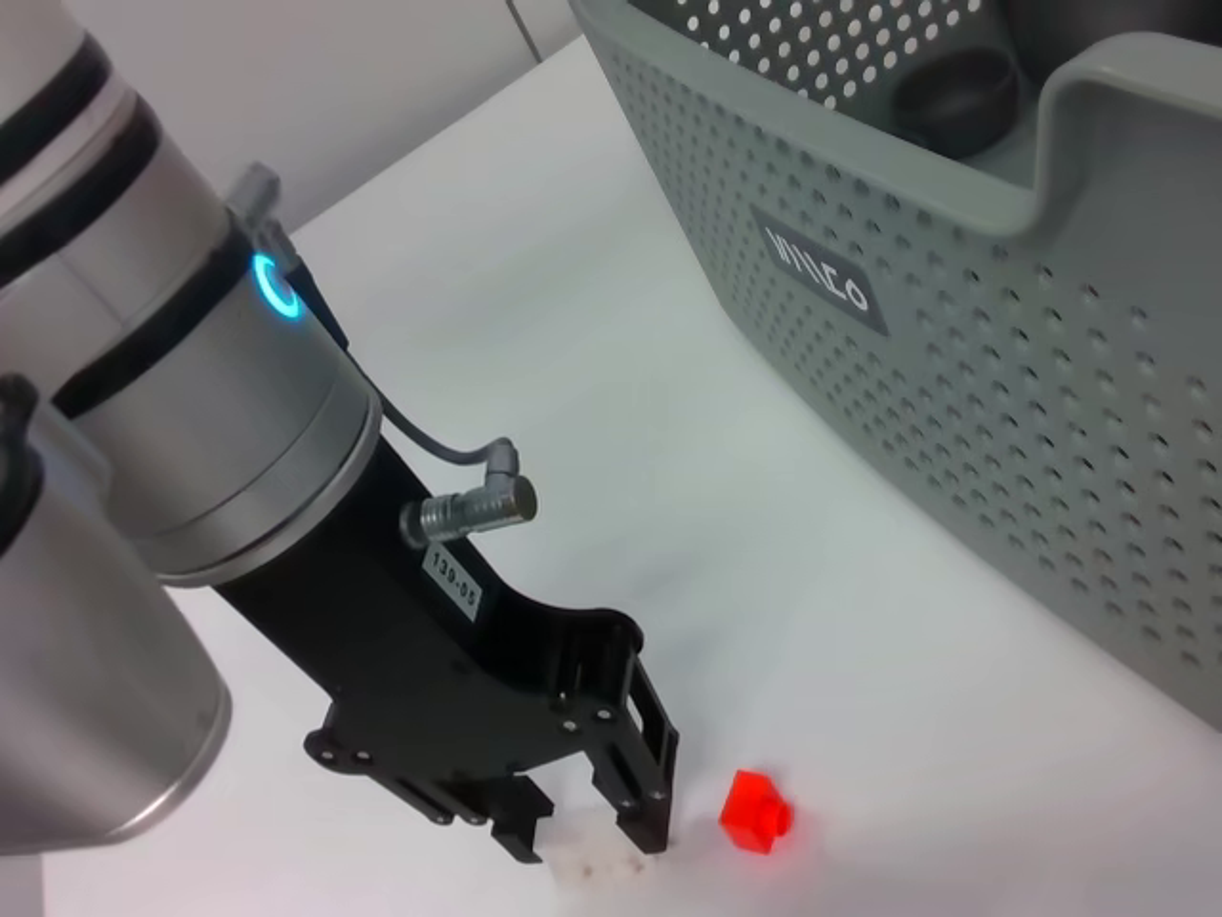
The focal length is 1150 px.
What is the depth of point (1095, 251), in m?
0.183
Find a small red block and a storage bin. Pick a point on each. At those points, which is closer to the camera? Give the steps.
Small red block: at (755, 809), depth ≈ 30.0 cm
Storage bin: at (991, 325), depth ≈ 22.9 cm
Compare the depths: 22.9 < 30.0
Closer to the camera: storage bin
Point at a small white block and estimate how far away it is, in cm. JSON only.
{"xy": [596, 870], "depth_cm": 32.2}
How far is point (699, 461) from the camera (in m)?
0.413
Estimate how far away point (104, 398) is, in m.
0.181
